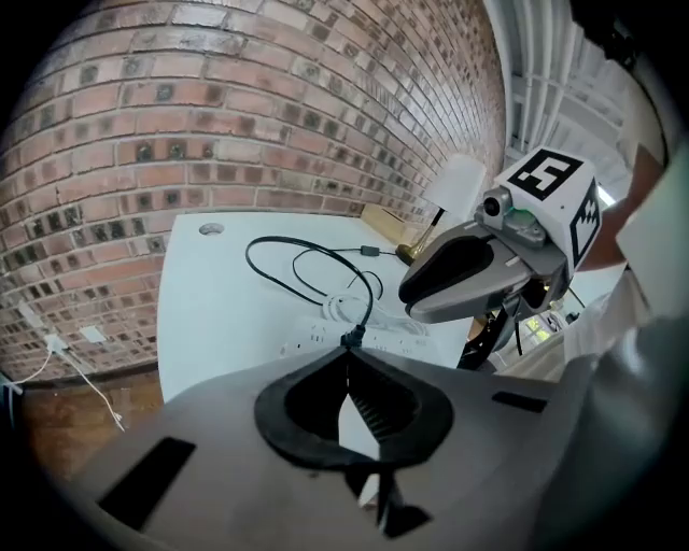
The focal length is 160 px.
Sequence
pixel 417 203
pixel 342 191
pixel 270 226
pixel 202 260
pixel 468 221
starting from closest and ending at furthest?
pixel 468 221
pixel 202 260
pixel 270 226
pixel 342 191
pixel 417 203

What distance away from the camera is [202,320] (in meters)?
0.166

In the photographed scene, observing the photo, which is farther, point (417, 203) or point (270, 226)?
point (417, 203)

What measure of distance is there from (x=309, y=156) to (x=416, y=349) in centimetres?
54.1

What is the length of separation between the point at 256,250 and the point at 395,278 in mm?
343

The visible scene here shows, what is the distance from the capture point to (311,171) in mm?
457

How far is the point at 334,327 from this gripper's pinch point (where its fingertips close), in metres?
0.096

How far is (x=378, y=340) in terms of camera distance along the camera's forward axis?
0.210m

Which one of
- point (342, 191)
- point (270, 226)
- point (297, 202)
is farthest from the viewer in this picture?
point (342, 191)

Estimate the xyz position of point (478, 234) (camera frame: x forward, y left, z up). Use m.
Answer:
(0.130, -0.129, 0.036)

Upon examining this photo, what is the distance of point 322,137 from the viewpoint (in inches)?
15.62

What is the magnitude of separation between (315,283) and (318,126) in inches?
17.18

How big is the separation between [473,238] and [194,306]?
34.0 cm

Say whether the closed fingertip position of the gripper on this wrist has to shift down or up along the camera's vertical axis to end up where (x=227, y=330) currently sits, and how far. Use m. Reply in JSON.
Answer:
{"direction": "down", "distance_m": 0.023}

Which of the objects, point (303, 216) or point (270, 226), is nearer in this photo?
point (270, 226)

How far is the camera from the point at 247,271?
0.258 m

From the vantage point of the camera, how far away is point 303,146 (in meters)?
0.388

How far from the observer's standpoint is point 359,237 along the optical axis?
549 mm

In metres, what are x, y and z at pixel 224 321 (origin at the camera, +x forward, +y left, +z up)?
(0.179, 0.157, -0.066)

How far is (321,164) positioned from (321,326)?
1.595 ft

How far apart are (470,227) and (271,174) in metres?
0.473

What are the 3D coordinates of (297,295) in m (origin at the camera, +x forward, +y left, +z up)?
(0.262, 0.078, -0.041)

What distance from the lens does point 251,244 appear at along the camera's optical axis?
313mm

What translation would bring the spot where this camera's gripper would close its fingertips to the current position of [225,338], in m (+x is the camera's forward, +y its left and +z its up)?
(0.054, 0.153, -0.029)

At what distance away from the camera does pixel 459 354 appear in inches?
11.08

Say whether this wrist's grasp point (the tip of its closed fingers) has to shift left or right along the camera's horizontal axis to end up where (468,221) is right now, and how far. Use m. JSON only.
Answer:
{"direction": "right", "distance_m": 0.131}

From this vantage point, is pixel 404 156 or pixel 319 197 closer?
pixel 319 197
